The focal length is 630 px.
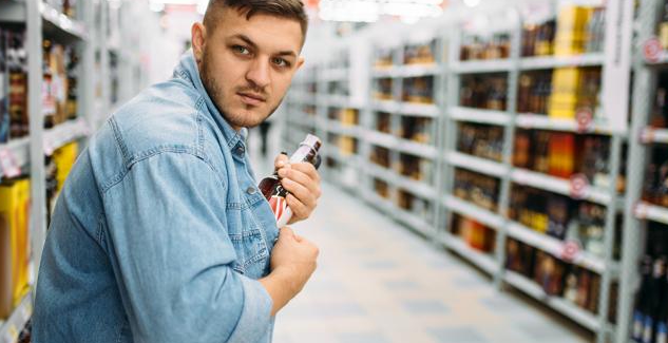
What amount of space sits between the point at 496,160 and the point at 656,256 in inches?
77.2

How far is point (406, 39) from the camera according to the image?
7.55m

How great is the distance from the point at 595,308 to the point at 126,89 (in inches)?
165

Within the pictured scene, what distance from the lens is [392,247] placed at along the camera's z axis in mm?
6340

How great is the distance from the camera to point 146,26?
8.57 meters

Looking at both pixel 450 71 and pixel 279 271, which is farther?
pixel 450 71

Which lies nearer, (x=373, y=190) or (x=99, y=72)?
(x=99, y=72)

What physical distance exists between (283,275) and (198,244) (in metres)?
0.23

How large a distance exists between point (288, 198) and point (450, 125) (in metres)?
4.93

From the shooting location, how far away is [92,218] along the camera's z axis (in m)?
1.06

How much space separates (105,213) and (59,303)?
0.21 meters

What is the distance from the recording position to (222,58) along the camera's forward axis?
117 cm

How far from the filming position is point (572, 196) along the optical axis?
416cm

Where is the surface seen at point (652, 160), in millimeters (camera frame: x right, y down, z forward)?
(1815, -60, 3603)

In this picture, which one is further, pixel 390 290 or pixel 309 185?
pixel 390 290

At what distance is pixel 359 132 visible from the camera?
9072mm

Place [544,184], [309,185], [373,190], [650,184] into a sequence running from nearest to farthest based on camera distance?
[309,185]
[650,184]
[544,184]
[373,190]

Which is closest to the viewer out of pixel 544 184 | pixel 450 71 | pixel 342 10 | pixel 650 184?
pixel 650 184

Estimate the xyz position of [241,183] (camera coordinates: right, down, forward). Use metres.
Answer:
(-0.17, 0.02, 1.18)

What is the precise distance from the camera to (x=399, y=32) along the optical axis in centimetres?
763

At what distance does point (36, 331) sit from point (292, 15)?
754 mm

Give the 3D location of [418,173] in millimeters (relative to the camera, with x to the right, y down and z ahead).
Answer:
(950, 24, 7135)

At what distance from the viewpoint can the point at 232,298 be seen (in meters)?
0.97
